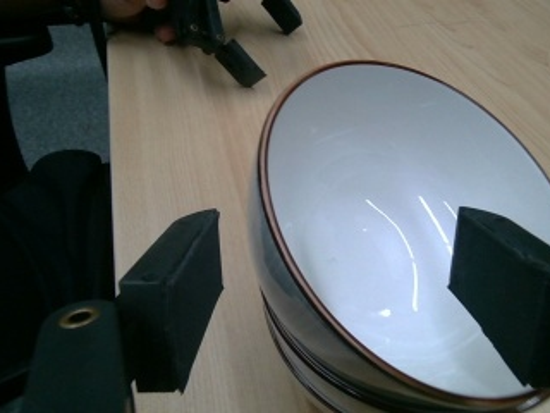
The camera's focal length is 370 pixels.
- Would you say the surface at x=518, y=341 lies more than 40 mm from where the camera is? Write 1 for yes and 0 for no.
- 1
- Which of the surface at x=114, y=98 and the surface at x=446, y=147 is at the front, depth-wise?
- the surface at x=446, y=147
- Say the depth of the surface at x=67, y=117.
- approx. 1305 mm
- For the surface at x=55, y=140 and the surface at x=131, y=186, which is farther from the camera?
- the surface at x=55, y=140
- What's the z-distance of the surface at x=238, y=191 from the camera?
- approx. 263 mm
